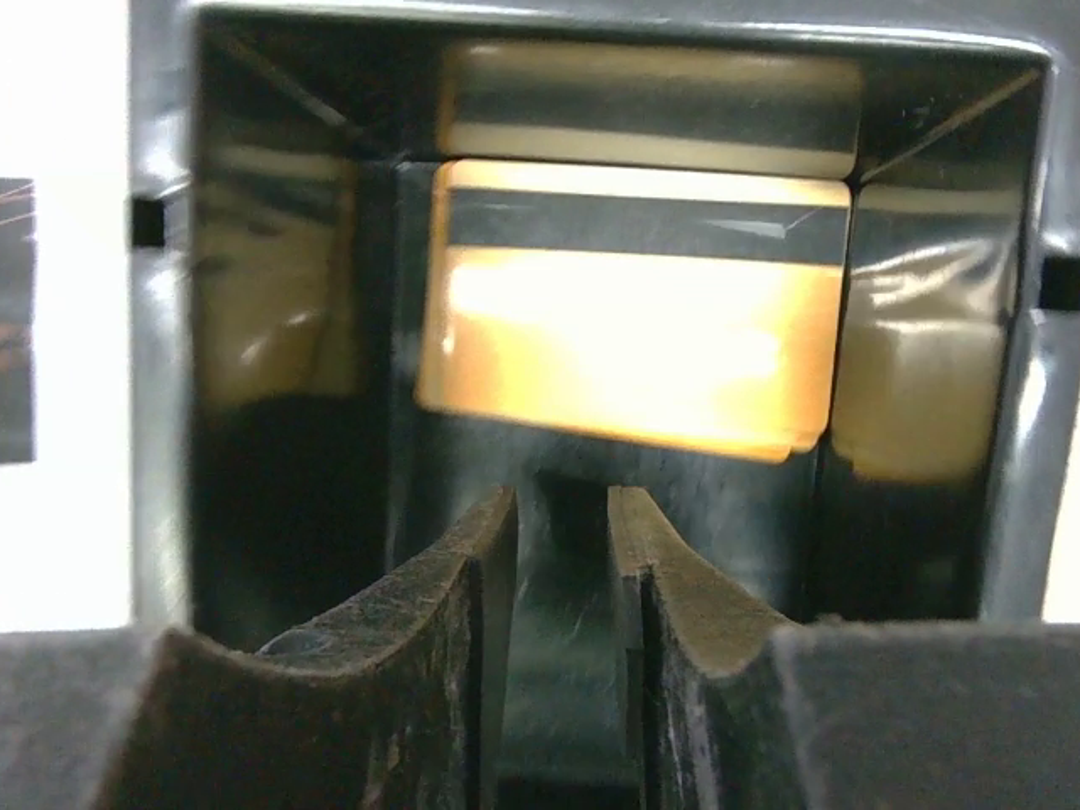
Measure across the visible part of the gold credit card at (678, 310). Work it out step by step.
Real size ≈ 9.0 cm
Edge pixels: (430, 288), (836, 324)
Size in pixels = √((836 − 430)² + (324 − 288)²) = 408 px
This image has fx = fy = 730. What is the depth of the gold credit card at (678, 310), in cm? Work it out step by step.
Distance = focal length × real size ÷ size in pixels = 730 × 9.0 ÷ 408 = 16.1 cm
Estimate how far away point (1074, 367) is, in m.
0.091
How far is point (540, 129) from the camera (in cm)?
13.1
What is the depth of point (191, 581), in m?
0.098
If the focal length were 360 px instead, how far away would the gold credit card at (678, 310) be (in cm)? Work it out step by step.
Distance = focal length × real size ÷ size in pixels = 360 × 9.0 ÷ 408 = 7.9 cm
